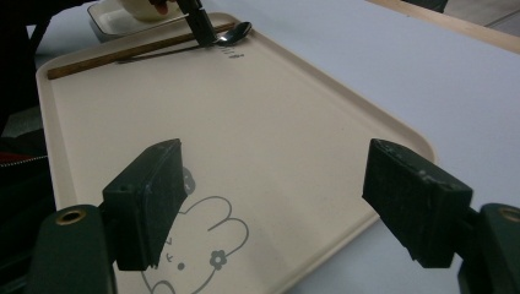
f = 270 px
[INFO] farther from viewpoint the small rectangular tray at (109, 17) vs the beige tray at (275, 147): The small rectangular tray.
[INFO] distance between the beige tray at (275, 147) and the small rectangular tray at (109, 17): 0.394m.
